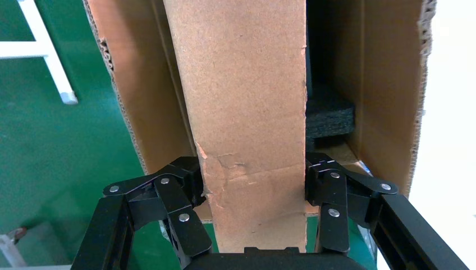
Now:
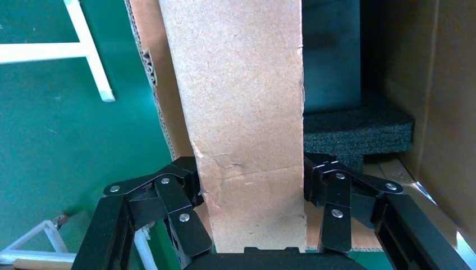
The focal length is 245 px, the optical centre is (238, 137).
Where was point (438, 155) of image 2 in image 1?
[371, 133]
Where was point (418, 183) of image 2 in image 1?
[360, 161]
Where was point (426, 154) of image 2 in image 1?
[364, 134]
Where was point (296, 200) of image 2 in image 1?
moved
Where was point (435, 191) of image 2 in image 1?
[371, 165]
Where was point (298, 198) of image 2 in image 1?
moved
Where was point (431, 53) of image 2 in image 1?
[361, 46]
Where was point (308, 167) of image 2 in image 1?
on the gripper
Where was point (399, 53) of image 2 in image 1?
[340, 48]
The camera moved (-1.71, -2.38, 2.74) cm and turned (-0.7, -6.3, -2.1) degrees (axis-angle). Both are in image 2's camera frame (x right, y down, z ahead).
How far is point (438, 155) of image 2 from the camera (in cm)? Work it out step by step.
Match in image 1: (371, 133)
Lens distortion: small
With the camera's turn undone = (371, 133) rotated by (0.7, 6.3, 2.1) degrees = (408, 135)
Parallax in x = 408 - 438 = -30 px
Pixels from centre = 408 - 238 = 170 px
Depth = (focal length · move right - pixels from centre · move ahead) / parallax = (245 · (-1.71) - 170 · 2.74) / (-30) = (-418.95 - 465.8) / (-30) = -884.75 / (-30) = 29.5 cm
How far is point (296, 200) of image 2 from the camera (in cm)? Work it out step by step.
Match in image 1: it moved, so can't triangulate
Estimated depth ≈ 13.3 cm
